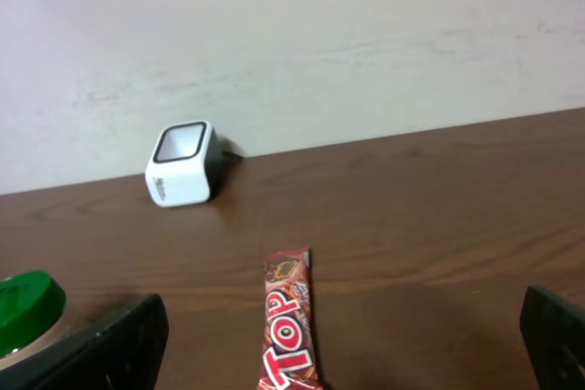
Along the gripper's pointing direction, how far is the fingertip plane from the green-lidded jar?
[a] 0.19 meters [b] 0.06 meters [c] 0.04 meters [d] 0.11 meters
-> d
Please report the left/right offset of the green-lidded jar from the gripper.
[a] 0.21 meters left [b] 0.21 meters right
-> a
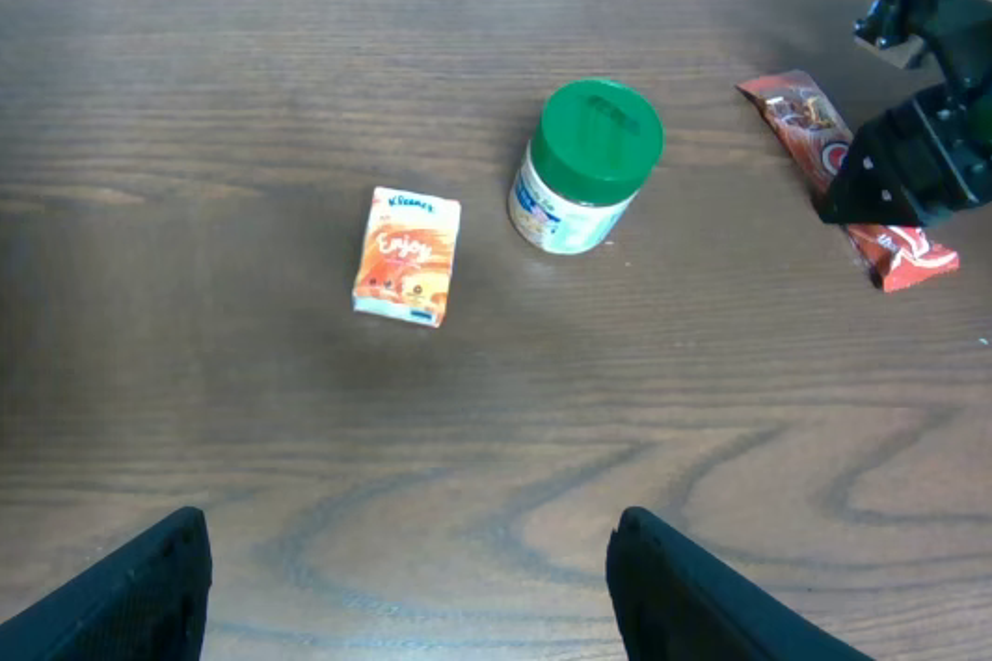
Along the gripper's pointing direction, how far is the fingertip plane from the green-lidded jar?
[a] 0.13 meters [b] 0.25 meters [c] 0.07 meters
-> b
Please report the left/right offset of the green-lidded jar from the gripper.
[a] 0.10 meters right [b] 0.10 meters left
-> a
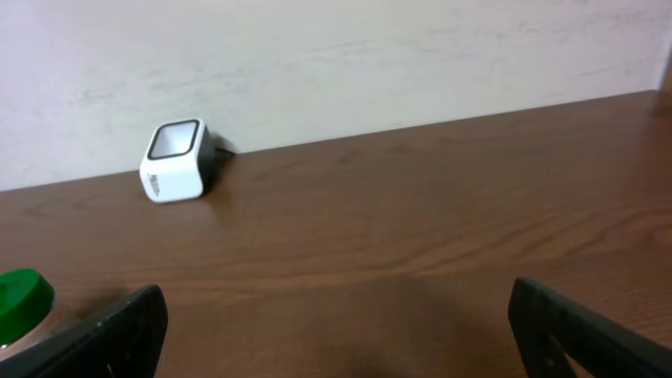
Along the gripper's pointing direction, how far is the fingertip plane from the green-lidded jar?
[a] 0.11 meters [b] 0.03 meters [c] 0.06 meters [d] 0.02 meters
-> a
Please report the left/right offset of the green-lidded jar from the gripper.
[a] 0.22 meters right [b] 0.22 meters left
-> b
